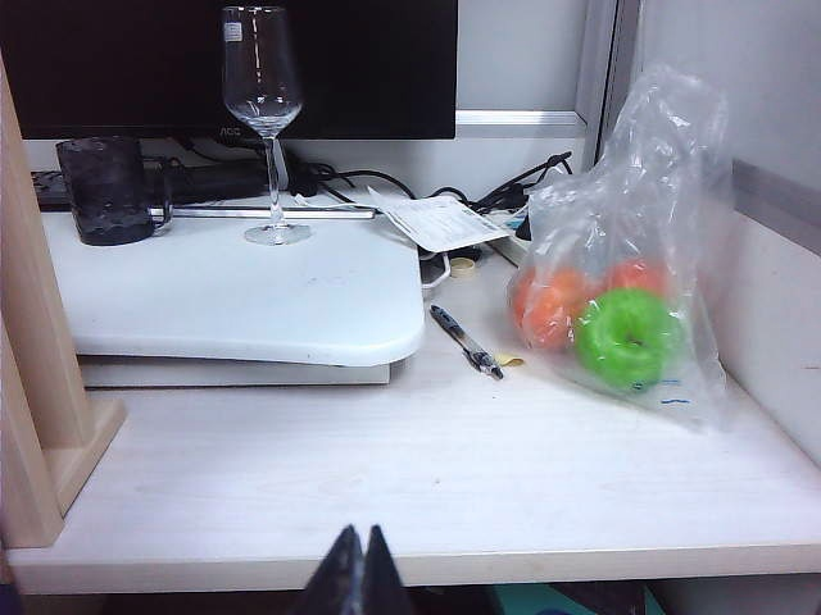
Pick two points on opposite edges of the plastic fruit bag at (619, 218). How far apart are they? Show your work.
Actual size ≈ 21.9 cm
Edge pixels: (614, 395), (623, 109)
Apparent size = √((623 − 614)² + (395 − 109)²) = 286 px
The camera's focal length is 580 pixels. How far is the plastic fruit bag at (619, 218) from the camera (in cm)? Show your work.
Distance = focal length × actual size / apparent size = 580 × 21.9 / 286 = 44.4 cm
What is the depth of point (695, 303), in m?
0.435
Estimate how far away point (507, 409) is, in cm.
45.2
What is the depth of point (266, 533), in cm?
34.0
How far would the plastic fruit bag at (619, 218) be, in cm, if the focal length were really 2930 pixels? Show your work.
Distance = focal length × actual size / apparent size = 2930 × 21.9 / 286 = 224.4 cm
